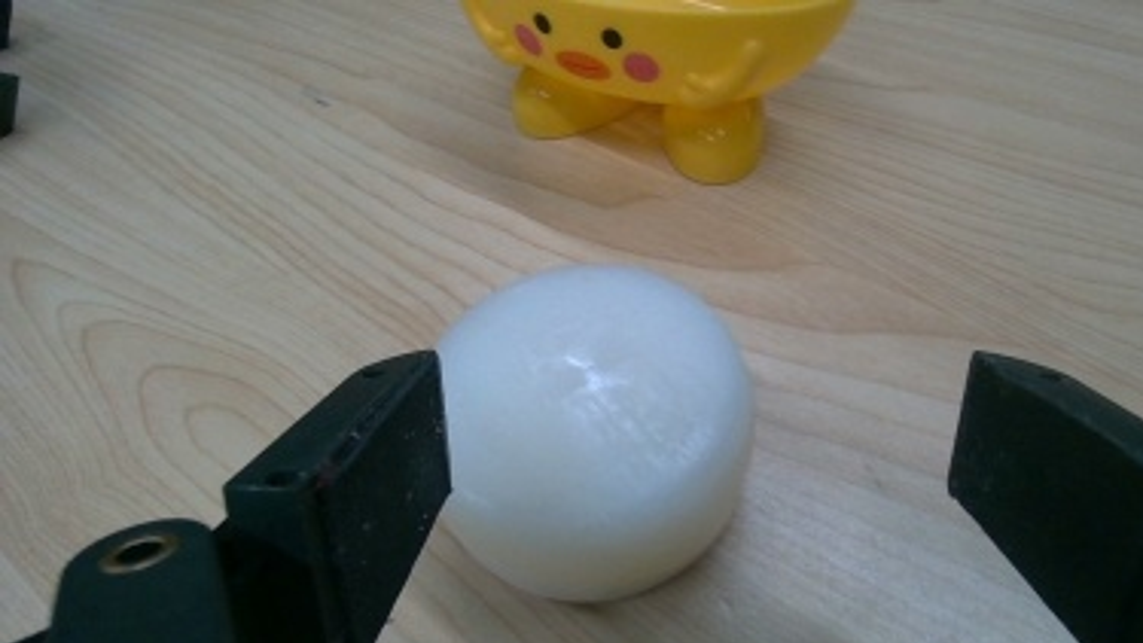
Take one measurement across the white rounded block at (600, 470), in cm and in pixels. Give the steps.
Physical size ≈ 6.6 cm
Endpoints: (593, 265), (605, 597)
Apparent size = √((605 − 593)² + (597 − 265)²) = 332 px
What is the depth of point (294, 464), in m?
0.06
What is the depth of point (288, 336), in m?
0.18
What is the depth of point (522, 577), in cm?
11.9
